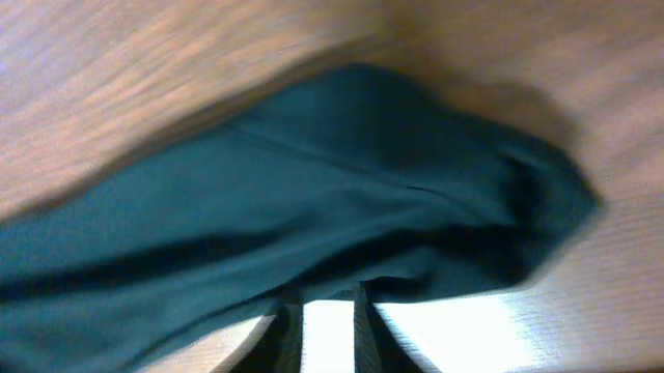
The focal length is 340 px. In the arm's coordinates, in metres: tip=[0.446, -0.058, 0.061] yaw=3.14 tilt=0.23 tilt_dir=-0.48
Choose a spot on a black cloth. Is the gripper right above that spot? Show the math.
Black cloth: pixel (356, 185)
Where the gripper would land: (357, 218)
Gap right in the image ≈ -0.001 m
Gap up in the image ≈ 0.016 m
Image right, in the arm's axes = (cos(yaw), sin(yaw)) = (cos(3.14), sin(3.14)) = (-1.000, 0.002)
Image up, in the arm's axes = (-sin(yaw), cos(yaw)) = (-0.002, -1.000)
Move = gap right × image right + gap up × image up = -0.001 × (-1.000, 0.002) + 0.016 × (-0.002, -1.000) = (0.001, -0.016) m
Goal = tip + move = (0.446, -0.058) + (0.001, -0.016) = (0.447, -0.074) m
Distance to move = √(0.001² + (-0.016)²) = 0.016 m
Lined up (within 0.02 m)? 0.016 < 0.02, so yes
